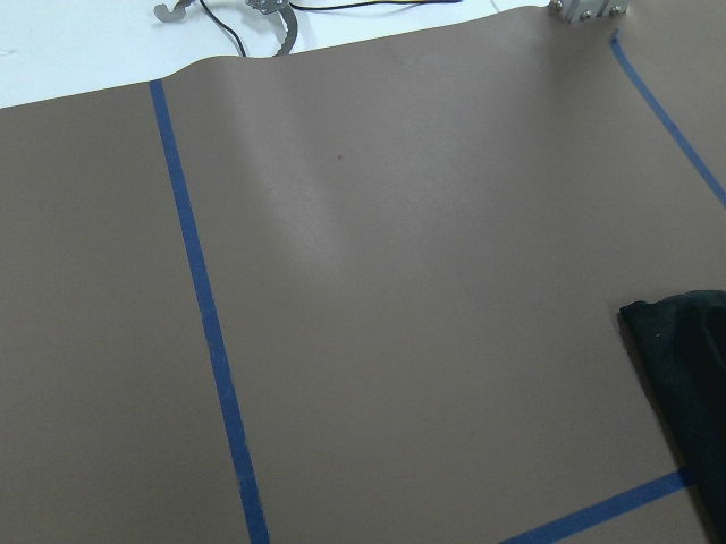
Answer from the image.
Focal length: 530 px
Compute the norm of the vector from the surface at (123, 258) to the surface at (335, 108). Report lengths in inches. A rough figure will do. Somewhere around 8 inches.
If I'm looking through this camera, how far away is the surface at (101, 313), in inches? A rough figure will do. 13 inches, roughly.
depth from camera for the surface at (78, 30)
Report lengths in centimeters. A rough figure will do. Somewhere near 59 centimeters.
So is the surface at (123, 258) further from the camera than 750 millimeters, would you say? no
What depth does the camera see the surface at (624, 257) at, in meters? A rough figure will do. About 0.38 meters from the camera.
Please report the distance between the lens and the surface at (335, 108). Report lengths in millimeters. Roughly 427 millimeters from the viewpoint.
